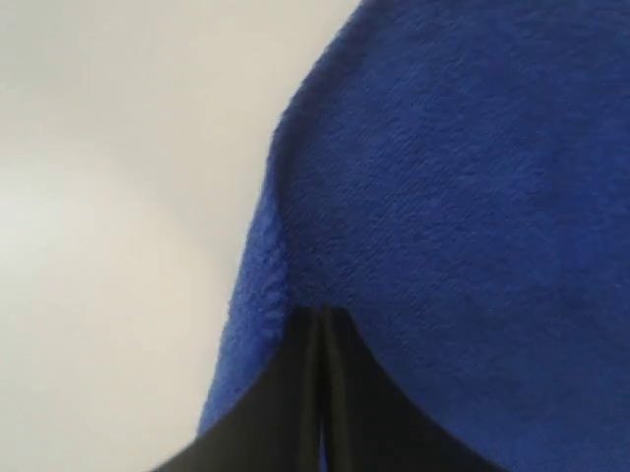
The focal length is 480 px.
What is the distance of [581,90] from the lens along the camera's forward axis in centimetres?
12.2

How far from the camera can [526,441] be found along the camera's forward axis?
127mm

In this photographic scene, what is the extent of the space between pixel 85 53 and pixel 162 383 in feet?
0.35

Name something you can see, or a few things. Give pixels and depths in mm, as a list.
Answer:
- blue towel (453, 197): 128 mm

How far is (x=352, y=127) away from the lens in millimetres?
130

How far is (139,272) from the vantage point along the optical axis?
15.2 cm

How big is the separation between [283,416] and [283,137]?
0.08 metres

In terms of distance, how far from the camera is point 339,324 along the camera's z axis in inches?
4.08

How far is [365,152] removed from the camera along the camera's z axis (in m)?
0.13

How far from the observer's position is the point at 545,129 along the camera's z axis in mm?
125

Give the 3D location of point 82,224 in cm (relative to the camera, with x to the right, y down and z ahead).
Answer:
(-7.4, 0.3, 15.6)

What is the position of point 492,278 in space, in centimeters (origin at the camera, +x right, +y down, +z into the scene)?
(4.7, 1.7, 12.8)

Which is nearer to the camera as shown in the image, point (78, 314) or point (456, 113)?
point (456, 113)

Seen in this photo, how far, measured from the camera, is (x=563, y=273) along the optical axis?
4.94 inches

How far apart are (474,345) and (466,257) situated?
0.02 metres

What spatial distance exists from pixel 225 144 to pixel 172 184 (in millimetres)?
21

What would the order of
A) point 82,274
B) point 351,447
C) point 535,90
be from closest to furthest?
point 351,447 → point 535,90 → point 82,274

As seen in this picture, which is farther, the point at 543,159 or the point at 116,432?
the point at 116,432
